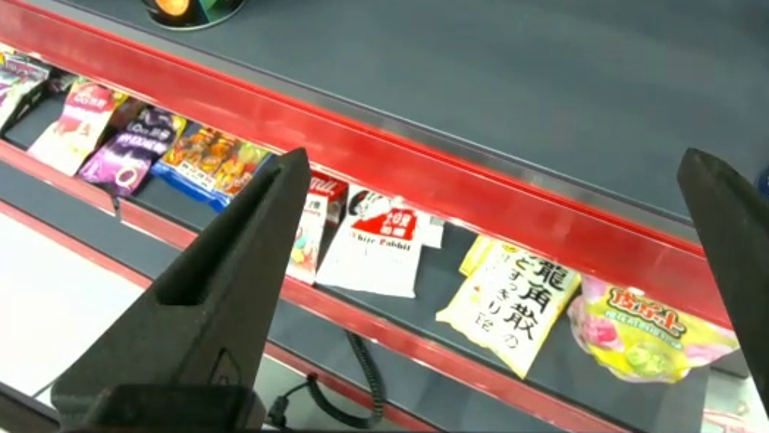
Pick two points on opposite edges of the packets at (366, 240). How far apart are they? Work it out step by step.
Real span ≈ 11.8 cm
Edge pixels: (337, 235), (419, 250)
Span in the image = √((419 - 337)² + (250 - 235)²) = 83 px
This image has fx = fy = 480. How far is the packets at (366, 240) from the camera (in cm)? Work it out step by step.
Depth = focal length × real span / span in the image = 480 × 11.8 / 83 = 68.2 cm
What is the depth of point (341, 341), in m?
1.018
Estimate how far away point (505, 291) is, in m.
0.623
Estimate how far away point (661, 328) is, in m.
0.506
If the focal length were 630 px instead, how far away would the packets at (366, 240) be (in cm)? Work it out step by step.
Depth = focal length × real span / span in the image = 630 × 11.8 / 83 = 89.6 cm
